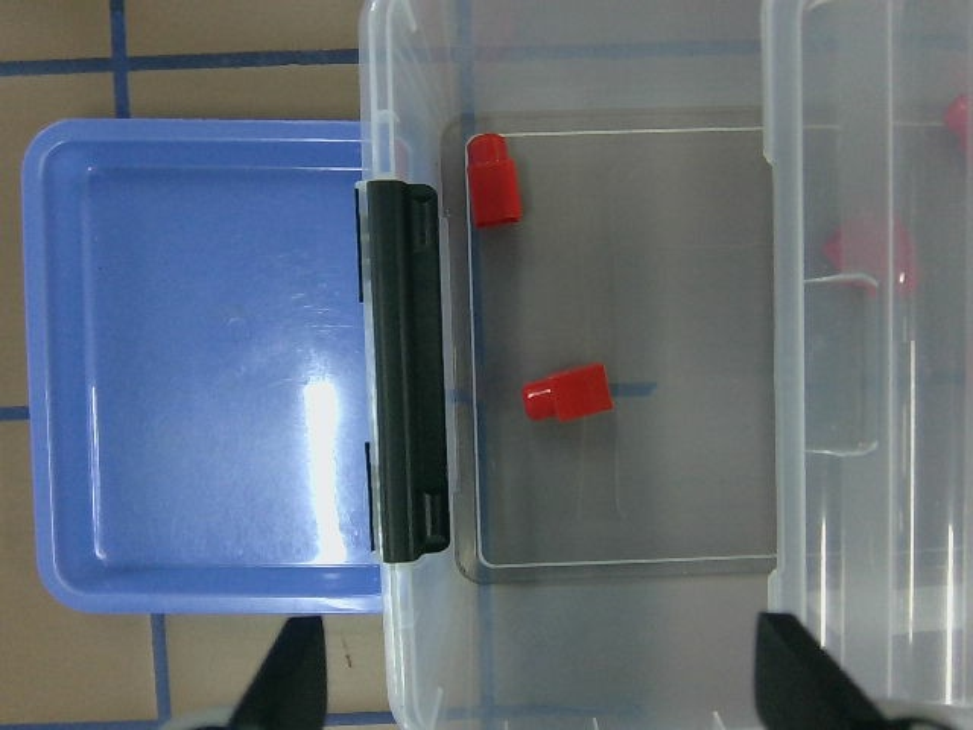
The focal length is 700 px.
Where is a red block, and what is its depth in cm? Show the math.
Pixel: (569, 394)
Edges: (525, 405), (606, 385)
Size in pixels = sqrt((606 - 525)**2 + (405 - 385)**2) = 83 px
True size ~ 5.6 cm
Distance = focal length * true size / size in pixels = 700 * 5.6 / 83 = 47.2 cm
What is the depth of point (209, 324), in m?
0.496
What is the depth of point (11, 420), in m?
0.500
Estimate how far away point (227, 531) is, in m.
0.507
